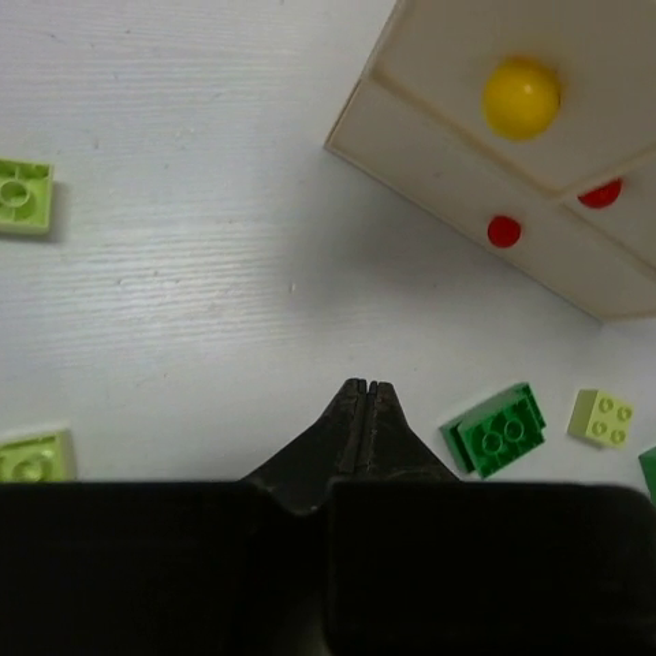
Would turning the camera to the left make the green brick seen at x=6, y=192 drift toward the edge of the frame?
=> no
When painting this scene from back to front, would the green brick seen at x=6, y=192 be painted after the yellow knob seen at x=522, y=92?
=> no
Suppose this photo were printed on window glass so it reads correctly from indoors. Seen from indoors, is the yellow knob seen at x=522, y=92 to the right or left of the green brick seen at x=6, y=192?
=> right
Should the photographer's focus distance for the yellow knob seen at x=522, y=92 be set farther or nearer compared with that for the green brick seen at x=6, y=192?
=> nearer
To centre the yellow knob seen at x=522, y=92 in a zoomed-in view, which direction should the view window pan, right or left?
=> right
